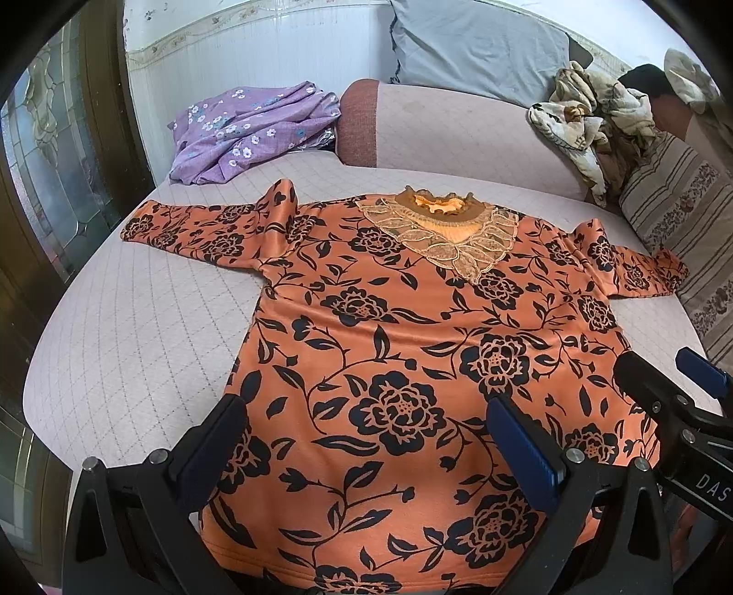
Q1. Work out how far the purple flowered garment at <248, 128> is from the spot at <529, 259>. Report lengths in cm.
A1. The segment joining the purple flowered garment at <248, 128> and the spot at <529, 259> has a length of 65.4 centimeters.

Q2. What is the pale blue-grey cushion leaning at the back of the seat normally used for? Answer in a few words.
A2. Resting or leaning on

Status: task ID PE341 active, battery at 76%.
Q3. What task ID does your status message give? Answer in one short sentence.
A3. The task ID is PE341.

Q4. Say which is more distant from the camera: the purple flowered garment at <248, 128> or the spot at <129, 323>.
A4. Comparing the spot at <129, 323> and the purple flowered garment at <248, 128>, the more distant object is the purple flowered garment at <248, 128>.

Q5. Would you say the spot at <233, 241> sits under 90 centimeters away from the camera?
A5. yes

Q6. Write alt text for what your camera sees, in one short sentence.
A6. An orange top with a black floral print lies spread out on a pale quilted sofa, with gripper jaws in the foreground.

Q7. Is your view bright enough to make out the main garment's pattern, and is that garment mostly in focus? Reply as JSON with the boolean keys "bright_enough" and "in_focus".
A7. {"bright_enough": true, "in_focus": true}

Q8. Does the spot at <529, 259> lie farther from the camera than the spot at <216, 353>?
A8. yes

